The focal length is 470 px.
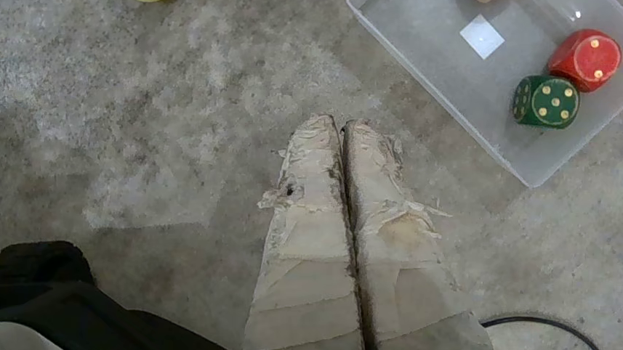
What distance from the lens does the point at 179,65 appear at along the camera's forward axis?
0.533m

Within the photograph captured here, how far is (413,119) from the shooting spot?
0.528 meters

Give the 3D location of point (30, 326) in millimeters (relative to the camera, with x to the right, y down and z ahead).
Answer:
(-194, 105, 318)

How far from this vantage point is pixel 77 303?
0.363m

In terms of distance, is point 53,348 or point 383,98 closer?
point 53,348

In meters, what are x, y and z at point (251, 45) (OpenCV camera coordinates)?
(-0.069, -0.148, 0.527)

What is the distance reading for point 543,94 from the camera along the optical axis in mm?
467

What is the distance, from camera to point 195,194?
551mm

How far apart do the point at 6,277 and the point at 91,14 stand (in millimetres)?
303

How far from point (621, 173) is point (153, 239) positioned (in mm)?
542

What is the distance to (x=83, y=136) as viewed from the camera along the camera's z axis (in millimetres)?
548

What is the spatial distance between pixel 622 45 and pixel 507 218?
0.211 metres

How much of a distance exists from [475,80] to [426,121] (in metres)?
0.069

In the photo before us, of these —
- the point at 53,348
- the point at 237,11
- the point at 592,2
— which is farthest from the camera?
the point at 237,11

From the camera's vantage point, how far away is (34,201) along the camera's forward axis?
561mm

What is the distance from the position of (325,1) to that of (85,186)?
1.176 ft

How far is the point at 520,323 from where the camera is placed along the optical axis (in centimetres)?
55.2

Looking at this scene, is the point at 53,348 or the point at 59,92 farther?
the point at 59,92

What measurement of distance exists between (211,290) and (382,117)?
0.950 feet

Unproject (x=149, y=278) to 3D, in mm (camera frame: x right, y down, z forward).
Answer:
(-198, 126, 567)

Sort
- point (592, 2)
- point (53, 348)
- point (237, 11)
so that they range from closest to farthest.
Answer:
point (53, 348), point (592, 2), point (237, 11)

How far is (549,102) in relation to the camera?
46.8 cm
